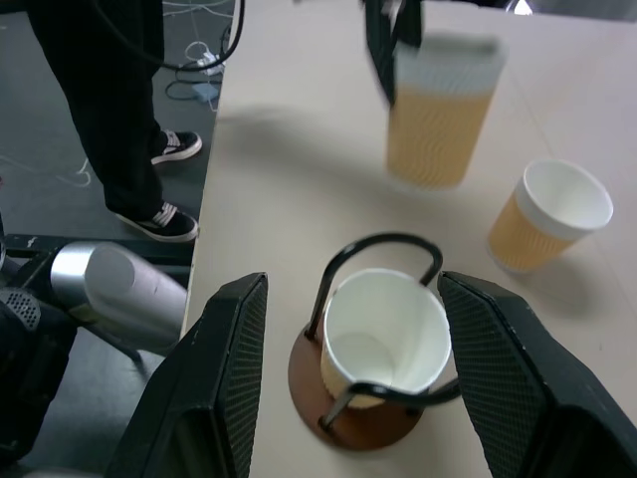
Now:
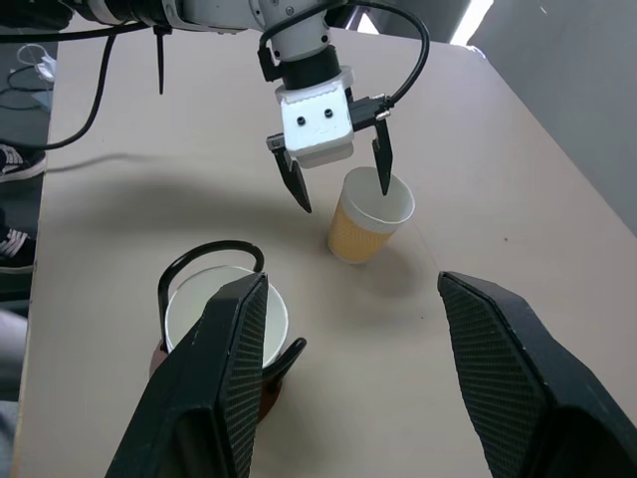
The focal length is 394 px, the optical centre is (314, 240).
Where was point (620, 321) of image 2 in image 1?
out of view
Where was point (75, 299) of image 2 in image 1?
[228, 268]
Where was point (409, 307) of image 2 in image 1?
[583, 333]
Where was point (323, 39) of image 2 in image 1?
out of view
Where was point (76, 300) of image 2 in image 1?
[229, 269]
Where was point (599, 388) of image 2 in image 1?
on the gripper
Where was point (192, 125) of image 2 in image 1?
[347, 109]
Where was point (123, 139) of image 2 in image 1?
[281, 120]
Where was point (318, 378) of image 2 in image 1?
hidden
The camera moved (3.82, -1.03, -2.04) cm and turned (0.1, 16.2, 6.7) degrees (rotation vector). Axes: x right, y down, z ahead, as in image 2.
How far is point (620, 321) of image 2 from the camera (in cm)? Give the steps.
Match in image 1: out of view, so can't triangulate
Depth by eye ≈ 46.8 cm
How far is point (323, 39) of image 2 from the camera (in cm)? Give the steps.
Match in image 1: out of view, so can't triangulate
Depth by eye ≈ 28.3 cm
